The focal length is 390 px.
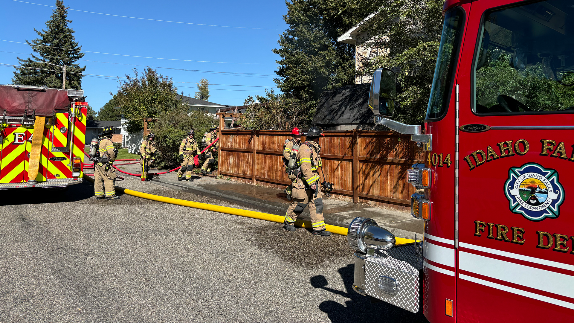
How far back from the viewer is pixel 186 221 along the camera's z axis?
25.0 feet

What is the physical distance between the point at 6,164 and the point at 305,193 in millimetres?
6769

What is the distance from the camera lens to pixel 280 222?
725 cm

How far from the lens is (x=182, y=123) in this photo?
1867 cm

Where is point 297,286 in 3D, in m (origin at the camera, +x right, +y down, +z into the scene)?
(0.11, 1.41, 4.39)

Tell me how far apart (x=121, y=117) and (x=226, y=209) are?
68844 millimetres

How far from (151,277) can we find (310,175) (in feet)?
9.70

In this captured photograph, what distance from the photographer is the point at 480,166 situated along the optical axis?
2.24 meters

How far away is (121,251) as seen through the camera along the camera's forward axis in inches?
220

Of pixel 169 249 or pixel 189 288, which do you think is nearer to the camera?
pixel 189 288

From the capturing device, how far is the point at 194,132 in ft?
51.7

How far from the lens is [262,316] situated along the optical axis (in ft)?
11.9

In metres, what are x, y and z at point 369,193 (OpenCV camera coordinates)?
(1.89, 0.72, 8.95)

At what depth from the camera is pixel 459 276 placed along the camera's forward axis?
7.65 ft

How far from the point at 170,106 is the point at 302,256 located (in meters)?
23.5

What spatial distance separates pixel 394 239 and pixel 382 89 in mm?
1126

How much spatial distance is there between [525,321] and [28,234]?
6955 mm

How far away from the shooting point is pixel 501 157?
2158 mm

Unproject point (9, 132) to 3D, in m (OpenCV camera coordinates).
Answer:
(-6.15, -0.65, 8.67)

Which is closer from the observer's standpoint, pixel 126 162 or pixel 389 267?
pixel 389 267

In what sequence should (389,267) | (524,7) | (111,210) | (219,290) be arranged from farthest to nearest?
(111,210)
(219,290)
(389,267)
(524,7)

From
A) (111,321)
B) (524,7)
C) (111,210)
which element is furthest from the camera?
(111,210)

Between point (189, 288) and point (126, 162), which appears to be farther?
point (126, 162)
